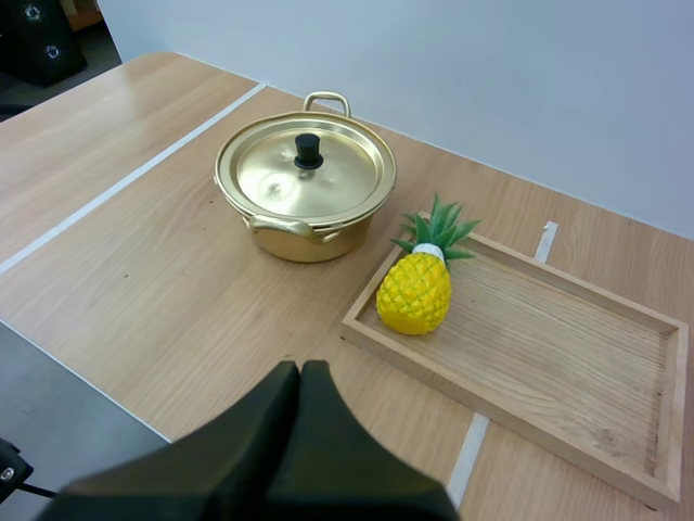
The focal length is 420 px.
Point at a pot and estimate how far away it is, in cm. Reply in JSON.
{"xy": [306, 188], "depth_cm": 37.8}
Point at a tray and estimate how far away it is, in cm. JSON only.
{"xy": [553, 347], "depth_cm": 36.4}
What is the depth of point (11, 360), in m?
1.088
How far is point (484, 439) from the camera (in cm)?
32.0
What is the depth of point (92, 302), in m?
0.381
